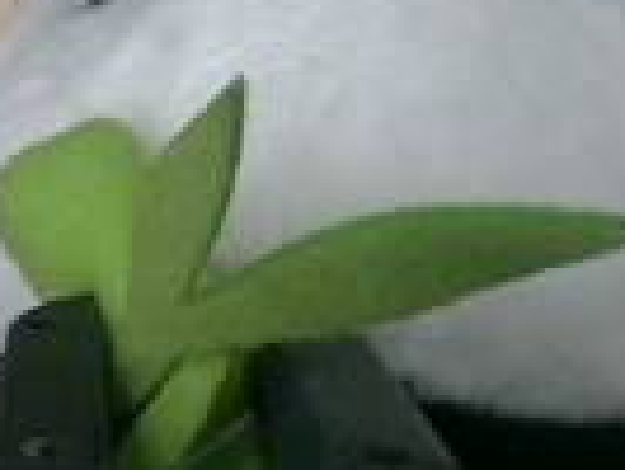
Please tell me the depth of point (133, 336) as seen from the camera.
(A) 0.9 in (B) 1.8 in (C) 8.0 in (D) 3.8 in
D
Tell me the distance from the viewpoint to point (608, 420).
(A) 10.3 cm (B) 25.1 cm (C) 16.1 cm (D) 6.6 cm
A
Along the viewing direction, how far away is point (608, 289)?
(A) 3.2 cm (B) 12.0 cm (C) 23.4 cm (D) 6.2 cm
B
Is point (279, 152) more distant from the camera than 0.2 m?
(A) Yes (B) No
B
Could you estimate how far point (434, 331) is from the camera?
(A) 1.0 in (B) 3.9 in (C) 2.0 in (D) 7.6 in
B
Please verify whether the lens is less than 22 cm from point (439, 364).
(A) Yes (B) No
A
